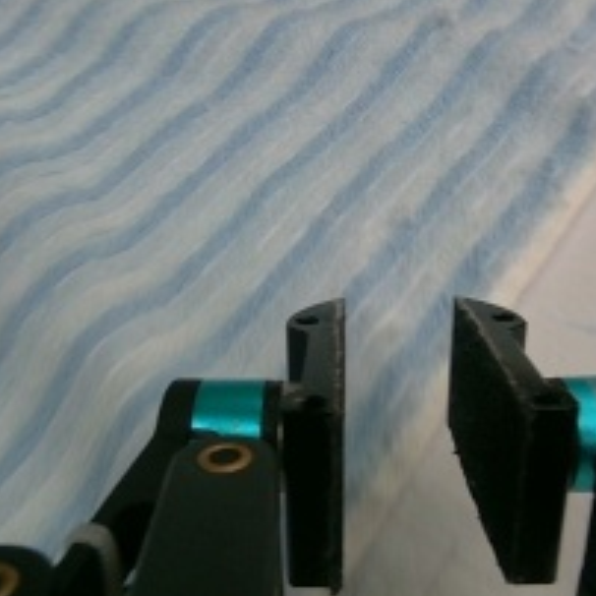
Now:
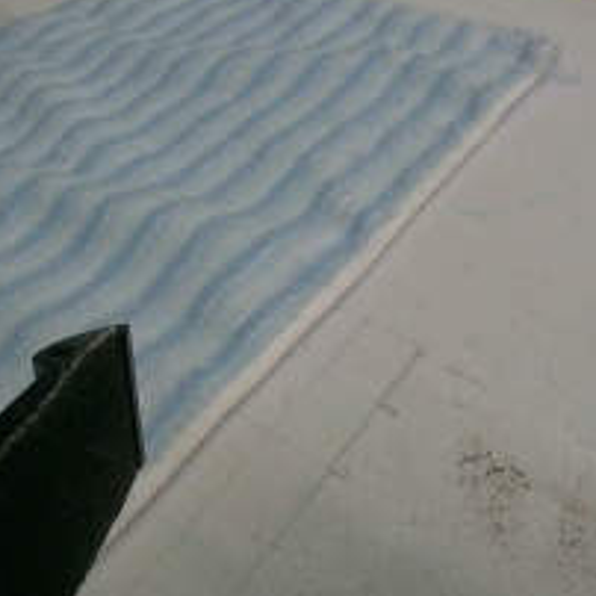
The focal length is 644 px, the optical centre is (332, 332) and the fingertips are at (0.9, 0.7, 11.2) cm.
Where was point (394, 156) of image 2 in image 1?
[459, 218]
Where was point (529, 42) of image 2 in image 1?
out of view
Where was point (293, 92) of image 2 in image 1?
[304, 89]
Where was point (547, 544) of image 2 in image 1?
out of view
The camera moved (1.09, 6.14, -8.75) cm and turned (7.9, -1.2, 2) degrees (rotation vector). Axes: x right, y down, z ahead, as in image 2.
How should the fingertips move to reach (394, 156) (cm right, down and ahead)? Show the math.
In image 1: (459, 218)
Lens distortion: small
Corrected for the turn = (459, 218) rotated by (-7.9, 1.2, -2) degrees = (469, 303)
Shift in y = 303 - 156 = 147 px
Pixels from centre = 303 - 332 = -29 px
Depth = (focal length · move down - pixels from centre · move ahead) / shift = (644 · 6.14 - (-29) · (-8.75)) / 147 = (3954.16 - 253.75) / 147 = 3700.41 / 147 = 25.2 cm
Right of the camera = (x - centre x) · depth / focal length = (394 - 332) · 25.2 / 644 = 2.4 cm
Down from the camera = (y - centre y) · depth / focal length = (156 - 332) · 25.2 / 644 = -6.9 cm
Offset = (right, down, depth) - fingertips = (2.4, -6.9, 25.2) - (0.9, 0.7, 11.2) = (1.5, -7.6, 14.0) cm
Would closing now pinch that exact spot? no
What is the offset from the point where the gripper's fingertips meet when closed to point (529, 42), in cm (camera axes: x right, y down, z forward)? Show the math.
In image 1: out of view, so can't triangulate
Depth ≈ 30.7 cm
Right of the camera = (x - centre x) · depth / focal length = (529 - 332) · 30.7 / 644 = 9.4 cm
Down from the camera = (y - centre y) · depth / focal length = (42 - 332) · 30.7 / 644 = -13.8 cm
Offset = (right, down, depth) - fingertips = (9.4, -13.8, 30.7) - (0.9, 0.7, 11.2) = (8.5, -14.5, 19.5) cm
Would closing now pinch that exact spot? no
